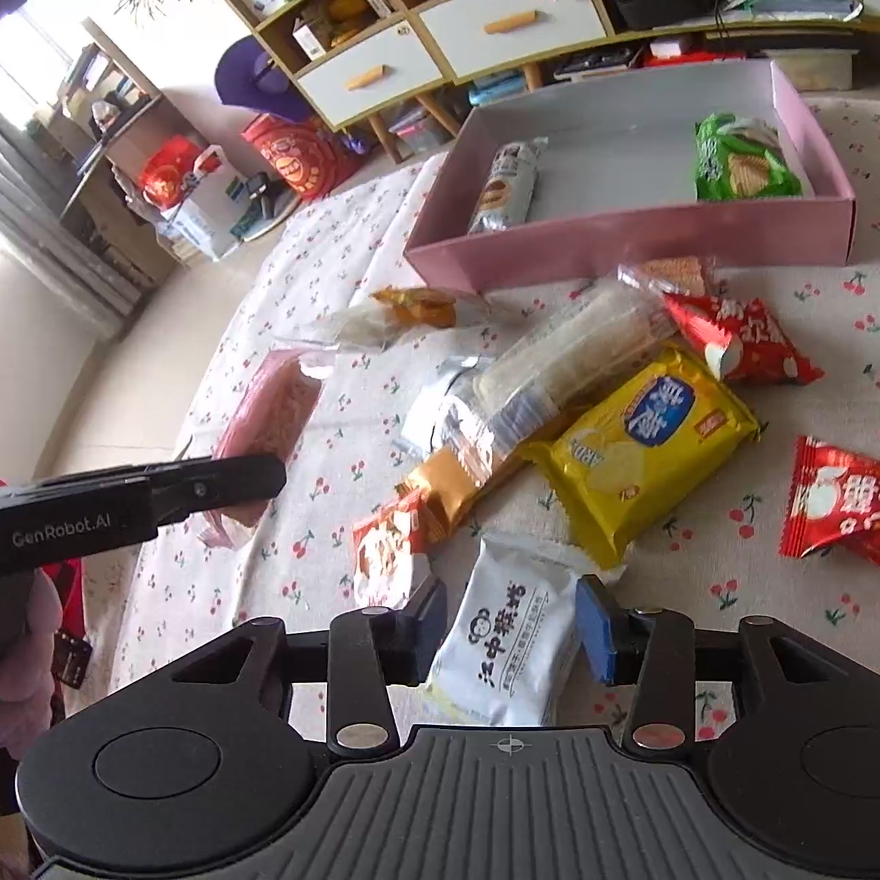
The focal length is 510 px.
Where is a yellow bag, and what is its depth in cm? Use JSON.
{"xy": [644, 447], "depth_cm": 19.5}
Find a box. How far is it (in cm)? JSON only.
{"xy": [613, 197], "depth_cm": 29.8}
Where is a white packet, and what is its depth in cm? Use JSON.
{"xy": [501, 667], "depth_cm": 18.3}
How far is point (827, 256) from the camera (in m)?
0.210
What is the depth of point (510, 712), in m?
0.177
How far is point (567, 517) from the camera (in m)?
0.212
